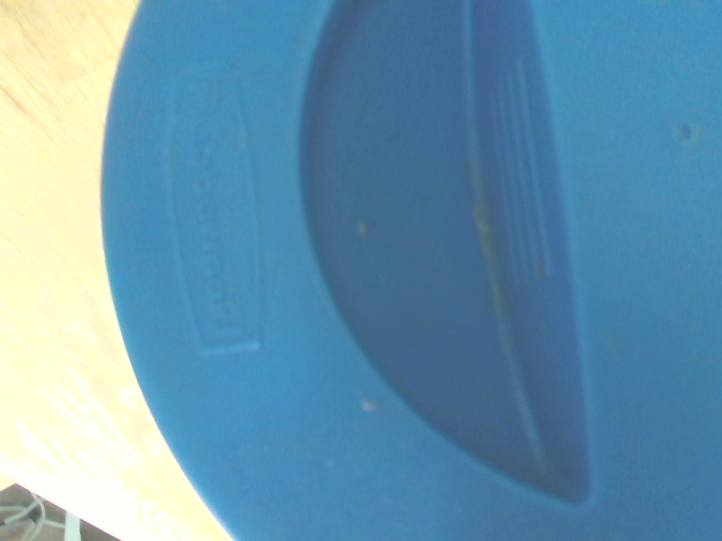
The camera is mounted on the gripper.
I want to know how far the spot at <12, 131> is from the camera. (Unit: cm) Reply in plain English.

Estimated at 31.3 cm.

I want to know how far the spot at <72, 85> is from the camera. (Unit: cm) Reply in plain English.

Estimated at 30.5 cm.

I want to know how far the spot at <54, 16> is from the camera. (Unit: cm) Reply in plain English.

Estimated at 28.4 cm.

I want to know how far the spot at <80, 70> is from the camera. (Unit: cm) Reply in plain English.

Estimated at 30.2 cm.

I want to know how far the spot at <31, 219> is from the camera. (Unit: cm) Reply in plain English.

Estimated at 34.4 cm.

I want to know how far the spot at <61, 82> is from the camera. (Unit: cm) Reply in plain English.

Estimated at 30.4 cm.

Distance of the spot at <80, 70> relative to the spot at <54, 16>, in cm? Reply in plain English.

2.5 cm

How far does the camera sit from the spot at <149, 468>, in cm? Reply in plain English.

I'd estimate 49.5 cm.

